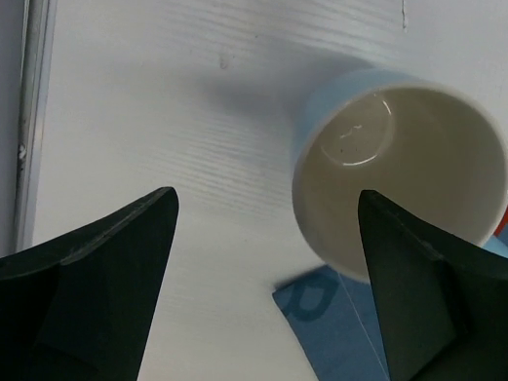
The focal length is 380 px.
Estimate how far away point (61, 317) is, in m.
0.07
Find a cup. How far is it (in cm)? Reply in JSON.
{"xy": [397, 134], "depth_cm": 22.9}
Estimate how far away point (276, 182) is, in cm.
24.9
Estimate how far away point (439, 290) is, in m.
0.07
